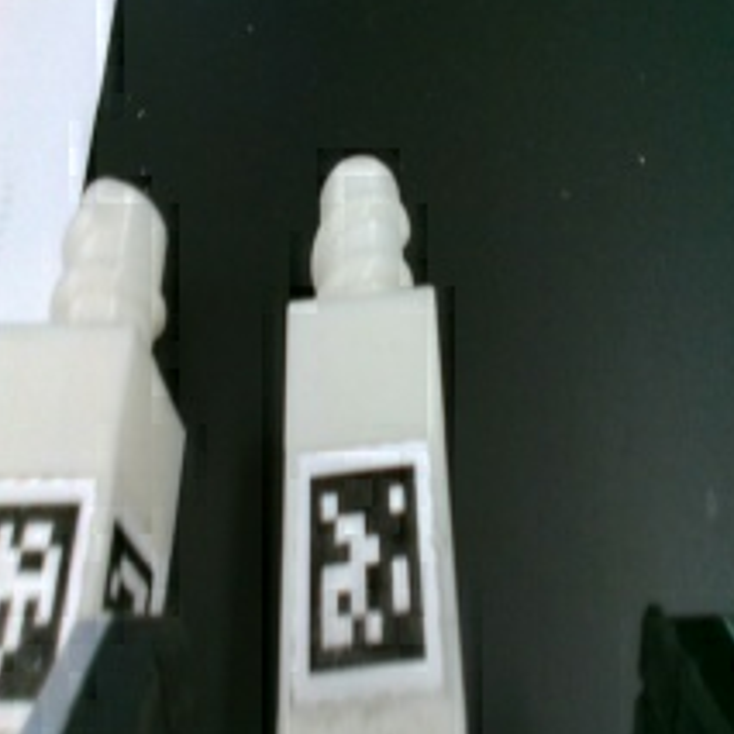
When you look at this picture and think about how far things are from the camera, which would you say is nearer, the spot at (x=508, y=60) or the spot at (x=46, y=466)? Answer in a sentence.
=> The spot at (x=46, y=466) is the nearer one.
When you look at this picture and think about how far things are from the camera, which would you say is nearer, the spot at (x=656, y=460) or the spot at (x=687, y=70)? Answer in a sentence.
=> The spot at (x=656, y=460) is the nearer one.
When you look at this picture and think about how far things are from the camera, which would you say is nearer, the spot at (x=559, y=377) or the spot at (x=398, y=690)? Answer in a sentence.
=> The spot at (x=398, y=690) is the nearer one.
Distance of the spot at (x=528, y=367) from the lens? Answer in a sentence.
=> I'd estimate 0.138 m.
